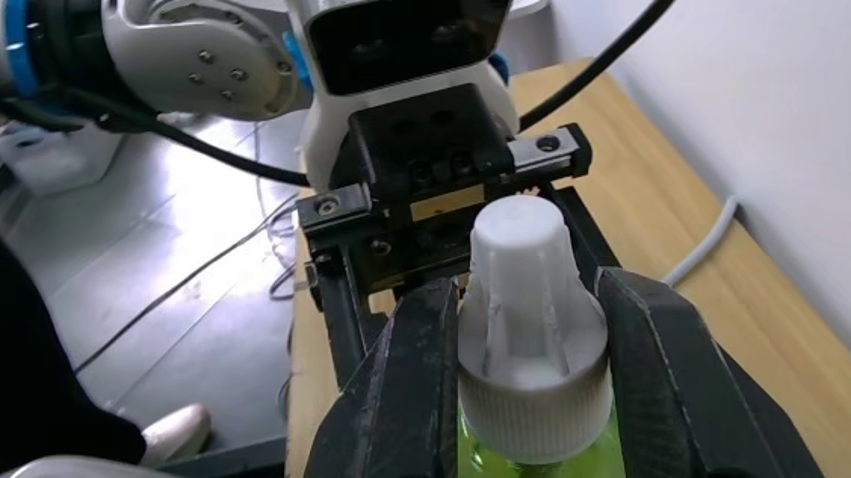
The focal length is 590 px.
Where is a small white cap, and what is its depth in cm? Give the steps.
Pixel: (534, 383)
Opposite edges: (529, 195), (538, 461)
Apparent span = √((538 − 529)² + (461 − 195)²) = 266 px
True span ≈ 4.4 cm
Depth = focal length × true span ÷ apparent span = 590 × 4.4 ÷ 266 = 9.8 cm
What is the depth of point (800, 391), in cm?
29.5
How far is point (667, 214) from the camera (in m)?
0.406
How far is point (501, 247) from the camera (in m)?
0.086
